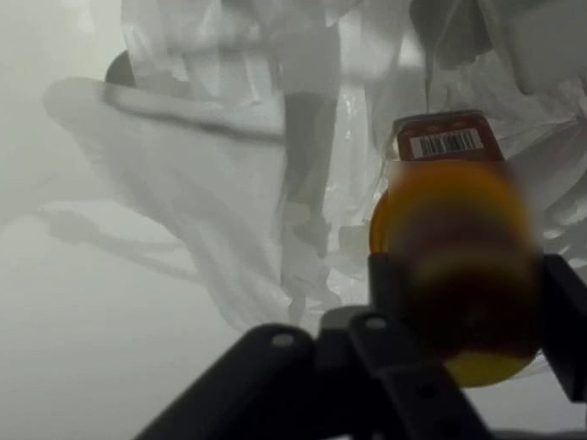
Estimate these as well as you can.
Distance from the point at x=556, y=217 to the point at x=560, y=262, in m? 0.156
Distance from the point at x=277, y=152 to the point at x=372, y=43, in m? 0.066
Distance from the point at x=188, y=415 to the point at x=99, y=350, in m? 0.343
Checking: how far is the point at x=188, y=415 from my camera right now, in m? 0.100
Is the distance from the camera to the point at x=560, y=262 smaller than the distance from the camera to the point at x=8, y=298? Answer yes or no. yes
